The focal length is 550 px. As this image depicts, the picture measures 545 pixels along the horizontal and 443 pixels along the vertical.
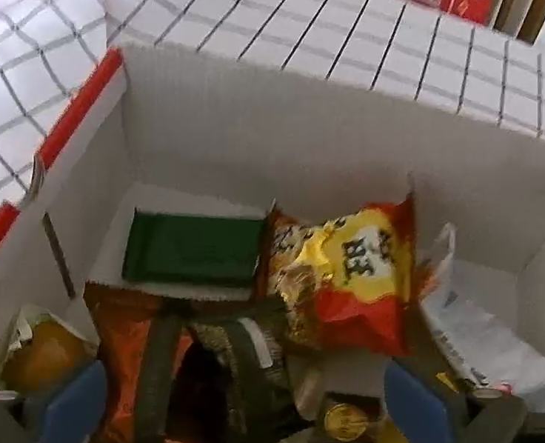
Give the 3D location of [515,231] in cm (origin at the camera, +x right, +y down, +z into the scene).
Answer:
(15.0, 0.6, 31.9)

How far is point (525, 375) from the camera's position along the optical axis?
0.799ft

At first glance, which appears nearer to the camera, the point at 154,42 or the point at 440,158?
the point at 440,158

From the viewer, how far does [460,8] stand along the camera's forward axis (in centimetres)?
95.6

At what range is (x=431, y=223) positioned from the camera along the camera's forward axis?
33.3cm

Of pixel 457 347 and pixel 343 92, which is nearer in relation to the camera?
pixel 457 347

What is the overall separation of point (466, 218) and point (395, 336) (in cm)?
10.7

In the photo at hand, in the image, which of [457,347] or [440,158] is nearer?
[457,347]

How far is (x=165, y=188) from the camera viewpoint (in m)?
0.362

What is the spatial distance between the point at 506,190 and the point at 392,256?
8.4cm

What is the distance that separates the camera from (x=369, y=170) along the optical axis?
1.039 ft

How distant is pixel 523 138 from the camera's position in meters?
0.274

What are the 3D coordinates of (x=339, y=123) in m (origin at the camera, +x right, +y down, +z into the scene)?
(0.037, -0.054, 0.300)

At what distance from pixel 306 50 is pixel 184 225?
0.747ft

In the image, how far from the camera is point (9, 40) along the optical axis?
415 mm

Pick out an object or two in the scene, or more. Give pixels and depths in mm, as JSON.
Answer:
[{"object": "white cardboard box", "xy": [326, 123], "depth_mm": 302}]

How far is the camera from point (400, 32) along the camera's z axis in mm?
511

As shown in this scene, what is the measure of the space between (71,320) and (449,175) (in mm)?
231
